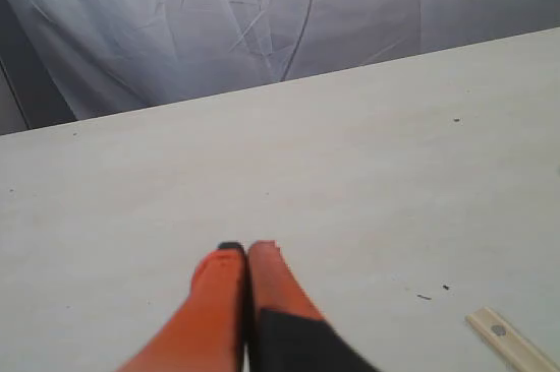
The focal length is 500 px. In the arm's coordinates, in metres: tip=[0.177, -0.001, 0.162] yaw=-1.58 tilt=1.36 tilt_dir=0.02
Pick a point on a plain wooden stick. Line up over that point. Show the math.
Plain wooden stick: at (537, 369)
Going straight down, the gripper lands: below the image
Offset right in the image: about 0.138 m
Offset up in the image: about 0.087 m
Image right, in the arm's axes = (cos(yaw), sin(yaw)) = (cos(-1.58), sin(-1.58)) = (-0.009, -1.000)
Image up, in the arm's axes = (-sin(yaw), cos(yaw)) = (1.000, -0.009)
Move = offset right * image right + offset up * image up = 0.138 * (-0.009, -1.000) + 0.087 * (1.000, -0.009) = (0.086, -0.139) m
Goal = tip + move = (0.177, -0.001) + (0.086, -0.139) = (0.263, -0.140) m
Distance to move = sqrt(0.086^2 + (-0.139)^2) = 0.163 m
Lined up before moving (within 0.02 m)? 0.163 >= 0.02, so no
